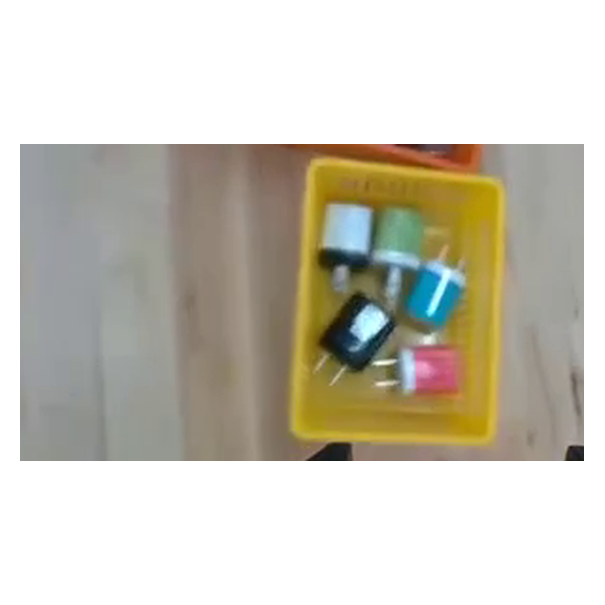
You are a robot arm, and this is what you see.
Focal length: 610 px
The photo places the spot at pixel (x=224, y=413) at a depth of 38.0 cm.
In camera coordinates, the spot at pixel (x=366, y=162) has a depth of 37.5 cm.
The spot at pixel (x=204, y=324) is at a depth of 38.8 cm.
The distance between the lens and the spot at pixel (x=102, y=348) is 38.5 cm.
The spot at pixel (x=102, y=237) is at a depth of 39.5 cm.
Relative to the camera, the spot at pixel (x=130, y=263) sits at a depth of 39.3 cm.
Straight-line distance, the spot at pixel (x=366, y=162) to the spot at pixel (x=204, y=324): 13.8 cm.
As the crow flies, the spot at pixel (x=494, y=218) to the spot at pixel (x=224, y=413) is 19.9 cm.
